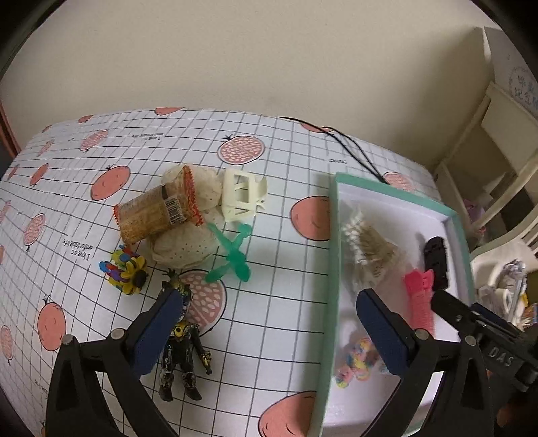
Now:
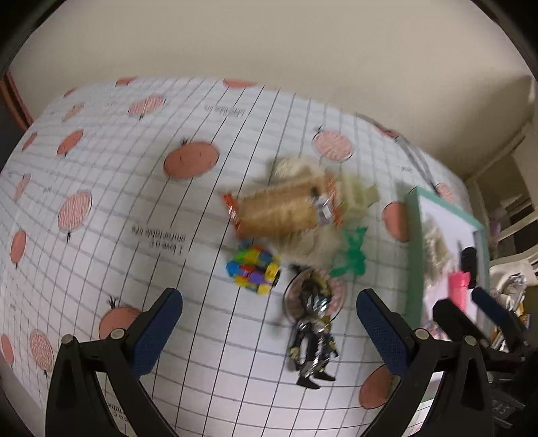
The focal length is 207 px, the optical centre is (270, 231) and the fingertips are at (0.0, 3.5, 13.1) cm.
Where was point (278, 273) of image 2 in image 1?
[140, 273]
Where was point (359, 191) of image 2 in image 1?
[247, 186]
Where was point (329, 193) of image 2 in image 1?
[186, 191]
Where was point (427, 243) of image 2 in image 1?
[348, 236]
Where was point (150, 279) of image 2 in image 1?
[68, 281]
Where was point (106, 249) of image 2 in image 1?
[47, 258]
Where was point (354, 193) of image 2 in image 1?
[239, 190]
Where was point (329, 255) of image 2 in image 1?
[194, 256]
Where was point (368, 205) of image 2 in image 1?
[259, 201]
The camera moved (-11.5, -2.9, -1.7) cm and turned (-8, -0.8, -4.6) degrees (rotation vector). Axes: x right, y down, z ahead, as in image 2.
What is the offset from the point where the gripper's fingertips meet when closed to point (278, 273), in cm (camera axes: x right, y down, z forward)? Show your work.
In image 1: (140, 273)
Lens distortion: too large to triangulate
Estimated depth ≈ 17.3 cm
Right of the camera = (x - centre x) · depth / focal length = (278 - 270) · 17.3 / 207 = 0.7 cm
Down from the camera = (y - centre y) · depth / focal length = (273 - 231) · 17.3 / 207 = 3.5 cm
From the fingertips = (right, down, depth) - fingertips = (0.7, 3.5, 17.3) - (0.0, 3.5, 13.1) = (0.7, 0.0, 4.2) cm
If I closed now, would that point be between the fingertips? no
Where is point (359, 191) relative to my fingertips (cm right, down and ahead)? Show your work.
In image 1: (247, 186)
Lens distortion: too large to triangulate
Estimated depth ≈ 21.2 cm
Right of the camera ≈ 10.0 cm
Down from the camera ≈ -4.5 cm
From the fingertips = (right, down, depth) - fingertips = (10.0, -4.5, 21.2) - (0.0, 3.5, 13.1) = (10.0, -8.0, 8.1) cm
If I closed now, would that point be between the fingertips? no
